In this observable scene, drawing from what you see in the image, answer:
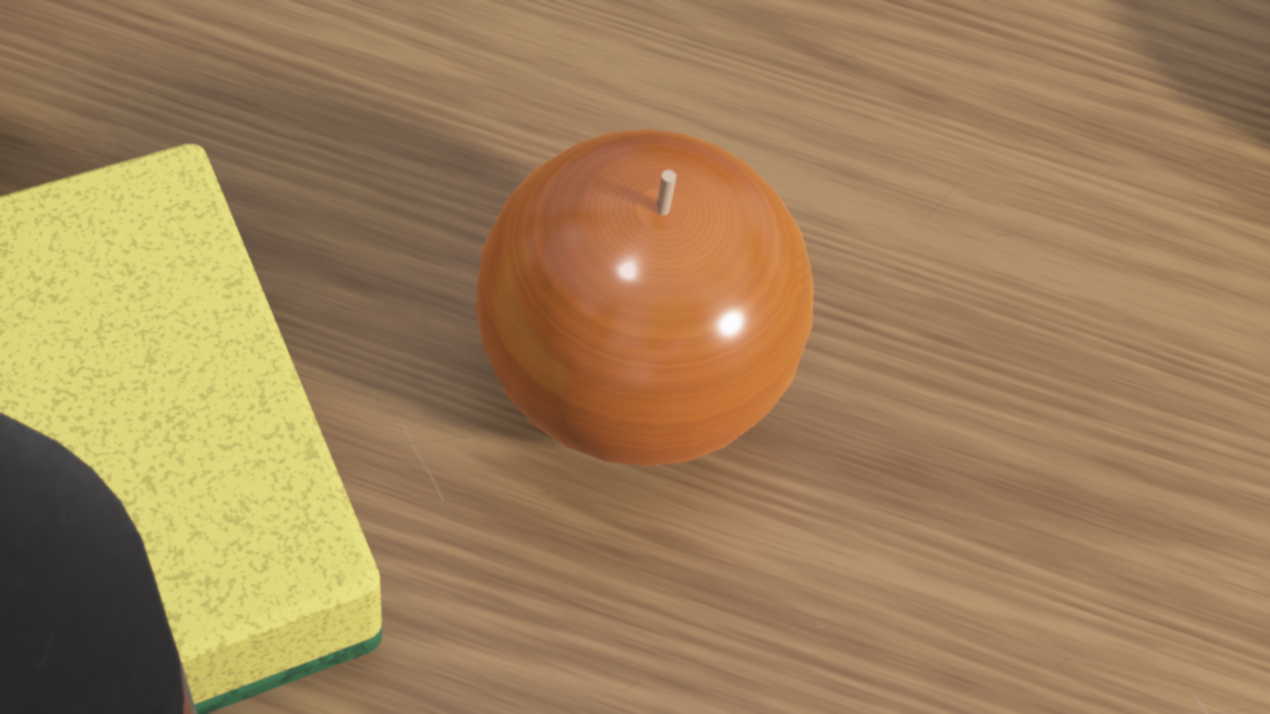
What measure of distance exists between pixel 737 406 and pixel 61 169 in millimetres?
158

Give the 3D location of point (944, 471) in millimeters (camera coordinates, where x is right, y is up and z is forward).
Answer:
(63, -23, 375)

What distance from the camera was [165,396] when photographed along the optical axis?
13.05 inches

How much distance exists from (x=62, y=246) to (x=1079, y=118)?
227 mm

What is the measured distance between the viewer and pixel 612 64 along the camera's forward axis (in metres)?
0.419

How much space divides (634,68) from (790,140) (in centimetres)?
3.9

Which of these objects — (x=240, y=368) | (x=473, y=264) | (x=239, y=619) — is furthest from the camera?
(x=473, y=264)

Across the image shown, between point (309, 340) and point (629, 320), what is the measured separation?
0.276 ft

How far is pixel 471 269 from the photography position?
388mm

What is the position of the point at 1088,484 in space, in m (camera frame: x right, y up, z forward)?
(0.093, -0.026, 0.377)

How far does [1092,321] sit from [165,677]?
25.0 centimetres

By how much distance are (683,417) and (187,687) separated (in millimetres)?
128

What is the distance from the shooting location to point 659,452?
340 millimetres

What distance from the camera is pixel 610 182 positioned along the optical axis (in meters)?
0.331

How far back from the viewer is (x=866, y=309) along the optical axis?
0.393 metres

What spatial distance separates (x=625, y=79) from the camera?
41.7cm

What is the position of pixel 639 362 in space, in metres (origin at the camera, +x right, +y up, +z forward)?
(0.001, -0.001, 0.324)

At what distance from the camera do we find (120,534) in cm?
19.6

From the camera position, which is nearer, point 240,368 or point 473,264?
point 240,368

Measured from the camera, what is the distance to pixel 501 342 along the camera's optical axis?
0.337 m

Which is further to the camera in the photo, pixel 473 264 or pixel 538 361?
pixel 473 264

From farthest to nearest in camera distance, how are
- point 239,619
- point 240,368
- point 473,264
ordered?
point 473,264 → point 240,368 → point 239,619
